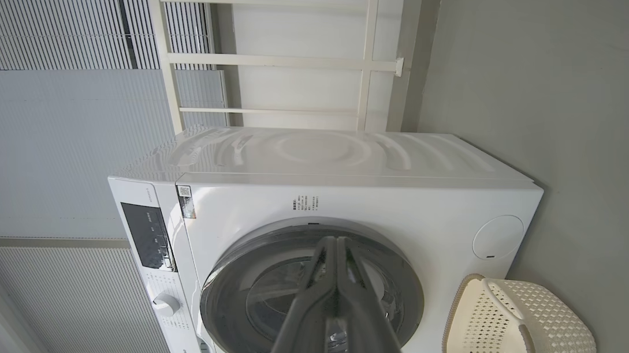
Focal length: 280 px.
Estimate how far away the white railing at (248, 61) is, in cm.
97.7
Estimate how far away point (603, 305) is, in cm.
39.9
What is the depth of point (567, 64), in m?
0.46
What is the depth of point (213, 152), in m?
0.58
